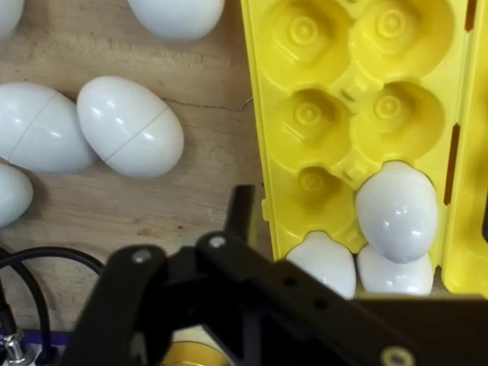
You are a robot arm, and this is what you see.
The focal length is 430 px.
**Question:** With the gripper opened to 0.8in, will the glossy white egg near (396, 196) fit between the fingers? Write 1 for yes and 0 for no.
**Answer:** 0

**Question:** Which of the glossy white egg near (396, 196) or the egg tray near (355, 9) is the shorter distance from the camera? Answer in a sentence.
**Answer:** In the comparison between the glossy white egg near (396, 196) and the egg tray near (355, 9), the closer to the camera is the egg tray.

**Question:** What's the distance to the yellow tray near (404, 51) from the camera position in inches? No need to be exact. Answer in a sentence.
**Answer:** In camera coordinates, the yellow tray near (404, 51) has a depth of 9in.

